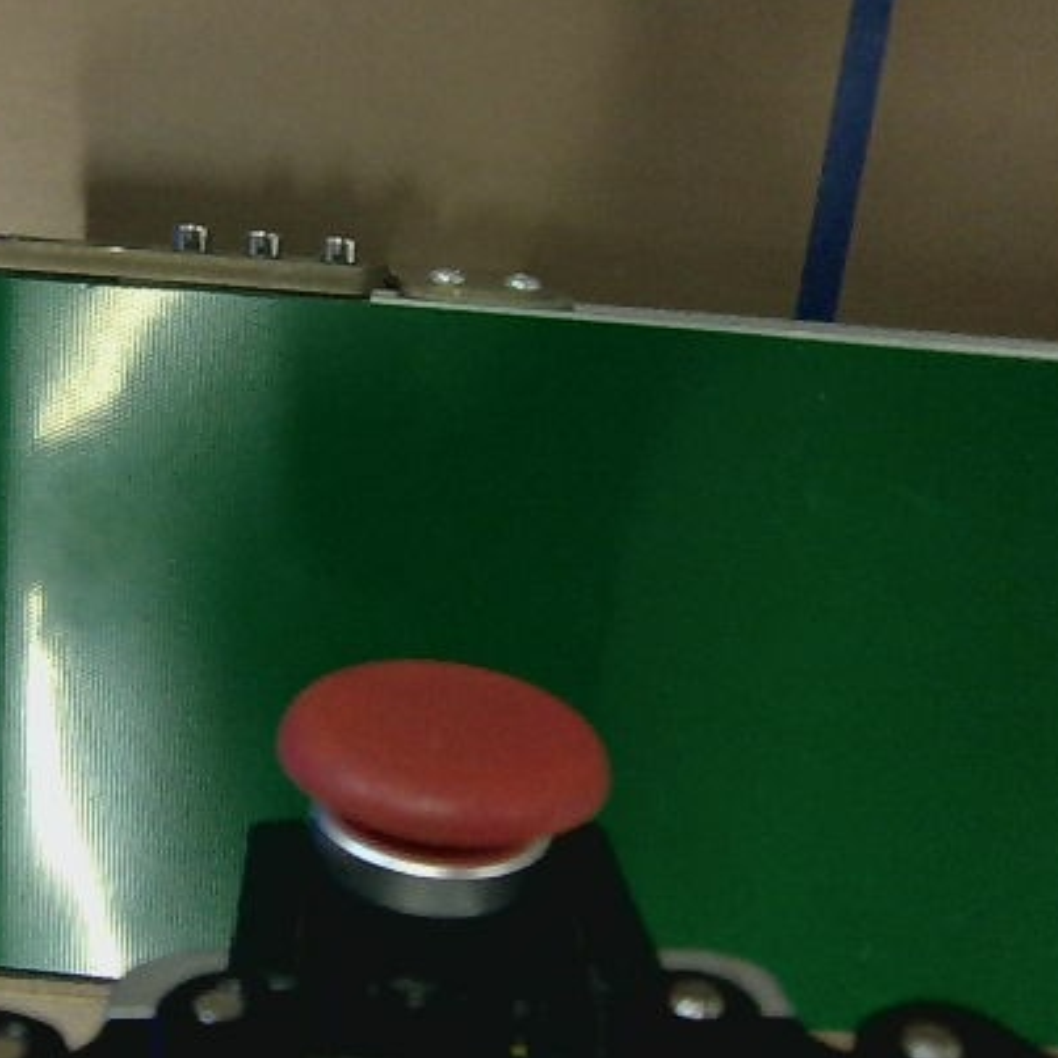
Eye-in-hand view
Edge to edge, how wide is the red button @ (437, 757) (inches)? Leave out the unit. 1.6
